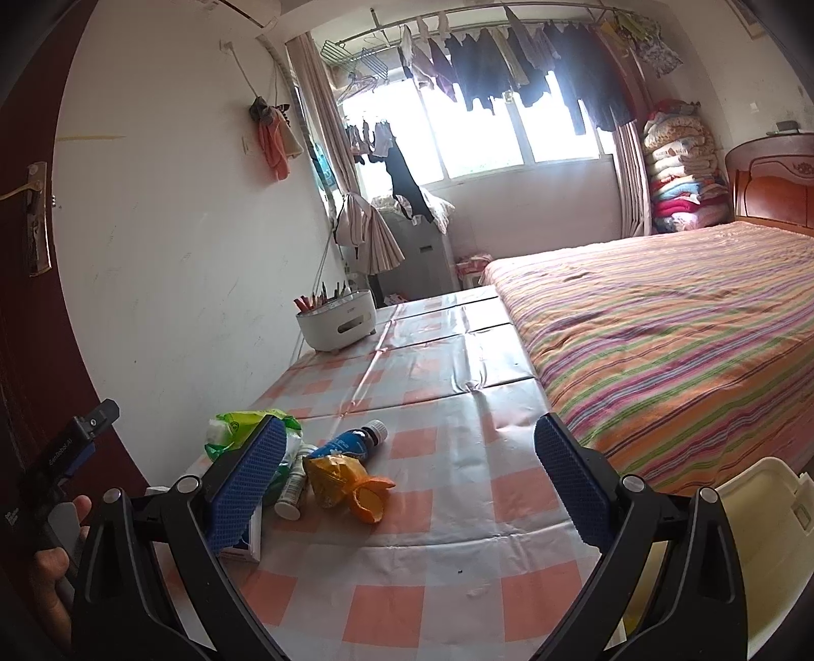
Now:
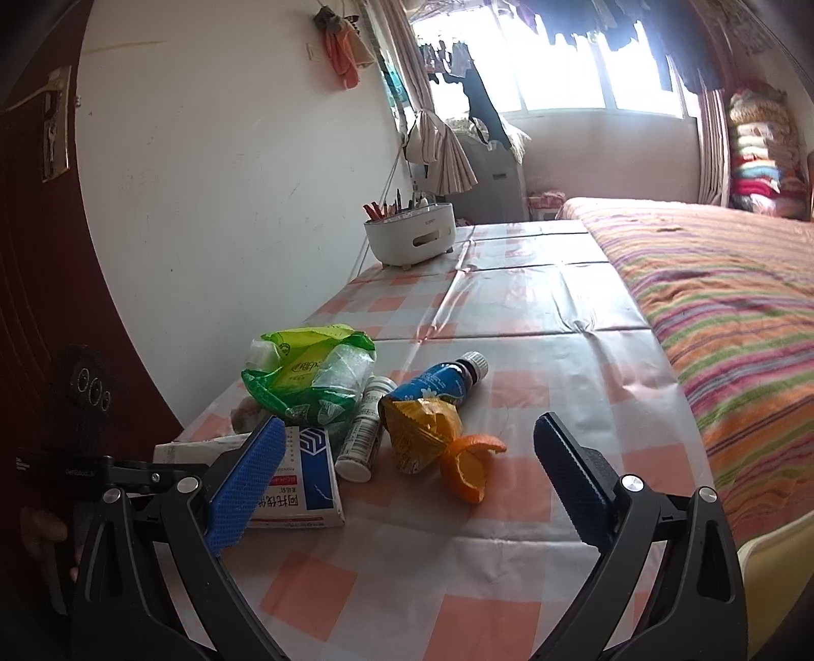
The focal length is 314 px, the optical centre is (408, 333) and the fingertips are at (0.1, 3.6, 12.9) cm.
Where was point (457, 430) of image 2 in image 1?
[360, 476]
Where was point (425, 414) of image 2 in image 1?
[332, 465]
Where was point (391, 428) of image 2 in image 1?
[311, 478]
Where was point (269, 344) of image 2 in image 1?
[223, 423]
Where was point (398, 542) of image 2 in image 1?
[322, 554]
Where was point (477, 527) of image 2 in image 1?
[377, 539]
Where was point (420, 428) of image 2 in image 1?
[328, 474]
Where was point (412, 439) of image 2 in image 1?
[324, 483]
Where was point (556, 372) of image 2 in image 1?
[443, 427]
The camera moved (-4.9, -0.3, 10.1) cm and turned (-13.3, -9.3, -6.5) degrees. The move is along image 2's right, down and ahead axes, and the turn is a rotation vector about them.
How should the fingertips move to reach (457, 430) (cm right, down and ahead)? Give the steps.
In image 1: (360, 476)
Lens distortion: too large to triangulate
Depth by eye ≈ 22.2 cm
Right of the camera ≈ 3.6 cm
Down from the camera ≈ 7.2 cm
Offset = (right, down, depth) − fingertips = (3.6, 7.2, 22.2) − (0.1, 3.6, 12.9) = (3.5, 3.6, 9.3) cm
Would the fingertips close on that exact spot? no
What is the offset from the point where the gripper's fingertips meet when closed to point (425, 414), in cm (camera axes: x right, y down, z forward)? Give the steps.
In image 1: (332, 465)
Lens distortion: too large to triangulate
Depth by eye ≈ 20.9 cm
Right of the camera = (x − centre x) × depth / focal length = (425 − 408) × 20.9 / 314 = 1.1 cm
Down from the camera = (y − centre y) × depth / focal length = (414 − 333) × 20.9 / 314 = 5.4 cm
Offset = (right, down, depth) − fingertips = (1.1, 5.4, 20.9) − (0.1, 3.6, 12.9) = (1.0, 1.8, 8.0) cm
Would the fingertips close on that exact spot? no
